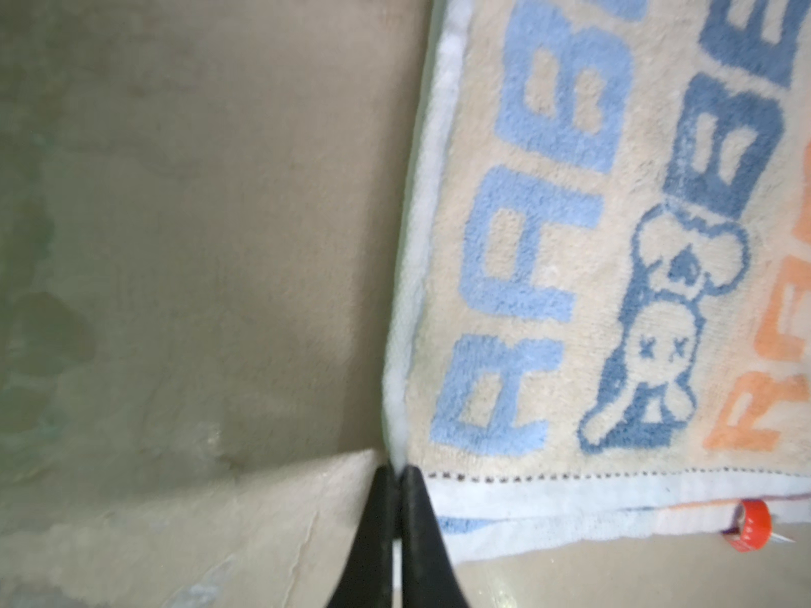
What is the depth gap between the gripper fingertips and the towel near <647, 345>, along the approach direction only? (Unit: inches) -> approximately 1.3 inches
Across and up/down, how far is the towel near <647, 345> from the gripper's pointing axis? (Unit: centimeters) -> right 8.5 centimeters and up 2.1 centimeters
